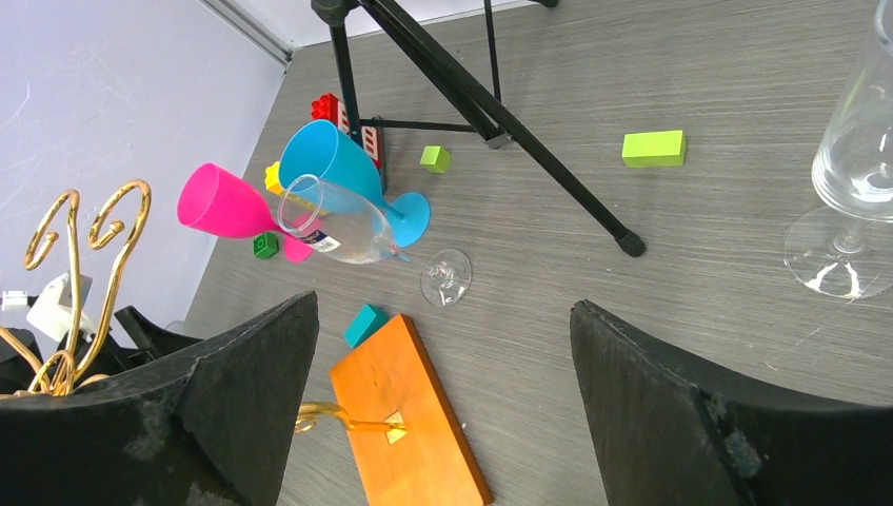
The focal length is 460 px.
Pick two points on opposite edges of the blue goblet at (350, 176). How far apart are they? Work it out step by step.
Real size ≈ 18.4 cm
Edge pixels: (287, 144), (429, 217)
Size in the image = √((429 - 287)² + (217 - 144)²) = 160 px
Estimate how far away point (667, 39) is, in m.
0.465
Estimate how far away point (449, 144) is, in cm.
58.1
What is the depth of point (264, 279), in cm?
70.1
